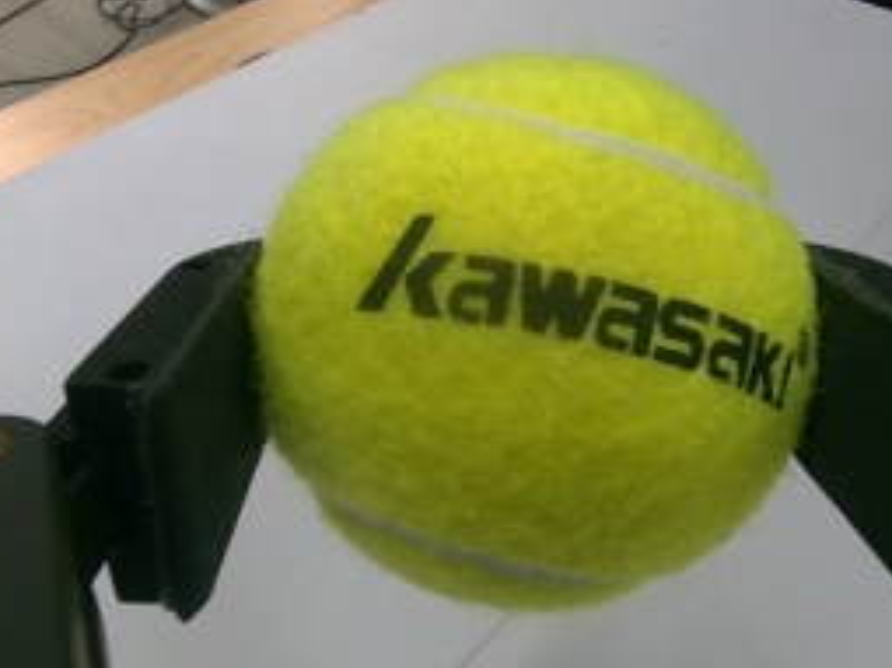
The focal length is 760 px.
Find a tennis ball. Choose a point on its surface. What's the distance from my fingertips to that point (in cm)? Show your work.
Where the fingertips would meet: pixel (508, 327), depth ~ 10.8 cm
Tennis ball: pixel (533, 292), depth ~ 6.1 cm
Forward = object depth - fingertip depth = 6.1 - 10.8 = -4.7 cm
Right of the fingertips ~ 0.0 cm
Down from the fingertips ~ -0.1 cm
Straight-line distance = sqrt(forward**2 + right**2 + down**2) = sqrt((-4.7)**2 + 0.0**2 + (-0.1)**2) = 4.7 cm
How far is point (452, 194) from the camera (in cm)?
6.3
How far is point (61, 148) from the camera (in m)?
0.40
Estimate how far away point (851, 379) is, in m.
0.09
